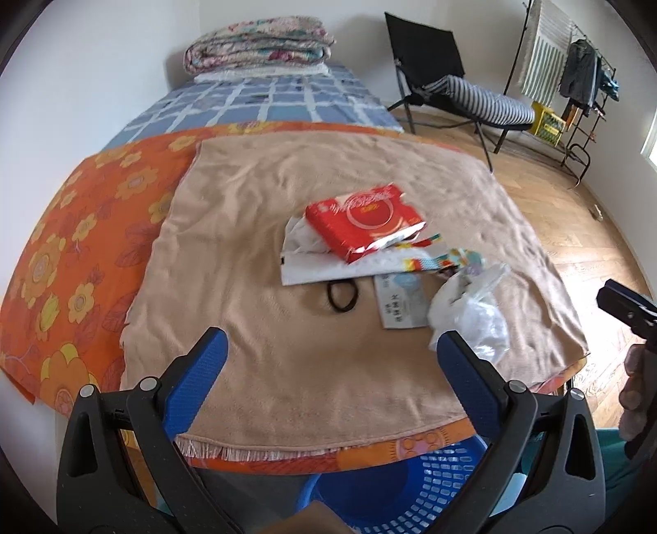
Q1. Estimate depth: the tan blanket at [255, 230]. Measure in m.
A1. 0.299m

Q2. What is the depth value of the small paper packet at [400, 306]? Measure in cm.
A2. 25.8cm

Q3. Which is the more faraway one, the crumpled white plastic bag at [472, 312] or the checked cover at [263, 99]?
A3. the checked cover

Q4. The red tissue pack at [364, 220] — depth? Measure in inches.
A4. 10.7in

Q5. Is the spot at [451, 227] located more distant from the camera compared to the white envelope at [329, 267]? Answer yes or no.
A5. yes

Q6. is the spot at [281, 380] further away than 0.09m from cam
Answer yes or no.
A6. yes

